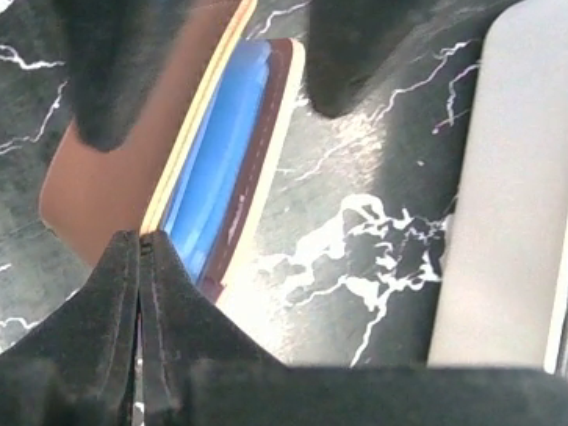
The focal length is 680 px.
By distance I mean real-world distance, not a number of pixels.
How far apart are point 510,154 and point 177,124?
209 millimetres

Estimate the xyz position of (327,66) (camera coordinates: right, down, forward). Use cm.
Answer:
(1.0, -3.6, 17.1)

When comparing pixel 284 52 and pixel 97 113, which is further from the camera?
pixel 284 52

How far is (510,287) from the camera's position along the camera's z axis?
0.983 ft

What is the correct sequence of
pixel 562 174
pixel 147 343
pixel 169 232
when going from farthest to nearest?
pixel 562 174, pixel 169 232, pixel 147 343

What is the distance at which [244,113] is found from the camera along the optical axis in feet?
0.499

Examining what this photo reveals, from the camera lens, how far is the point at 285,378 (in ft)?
0.115

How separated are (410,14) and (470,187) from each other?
201mm

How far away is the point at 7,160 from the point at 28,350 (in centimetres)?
22.1

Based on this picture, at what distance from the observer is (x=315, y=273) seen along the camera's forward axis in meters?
0.329

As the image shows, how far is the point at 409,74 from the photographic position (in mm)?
344

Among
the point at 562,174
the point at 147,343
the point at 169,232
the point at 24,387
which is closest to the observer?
the point at 24,387

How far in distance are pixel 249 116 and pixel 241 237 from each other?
0.027 metres

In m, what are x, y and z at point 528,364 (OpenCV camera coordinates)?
(0.089, 0.056, 0.282)

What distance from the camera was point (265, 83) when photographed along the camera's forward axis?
0.154m

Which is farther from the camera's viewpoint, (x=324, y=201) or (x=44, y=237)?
(x=324, y=201)

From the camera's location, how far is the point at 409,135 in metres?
0.344

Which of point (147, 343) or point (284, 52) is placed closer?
point (147, 343)

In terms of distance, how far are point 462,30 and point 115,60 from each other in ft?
0.908

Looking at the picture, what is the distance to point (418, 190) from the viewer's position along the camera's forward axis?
346 mm

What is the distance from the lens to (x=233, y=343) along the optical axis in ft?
0.287

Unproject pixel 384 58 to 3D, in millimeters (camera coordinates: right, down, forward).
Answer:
(22, -36, 161)

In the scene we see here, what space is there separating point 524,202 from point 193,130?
0.197 metres
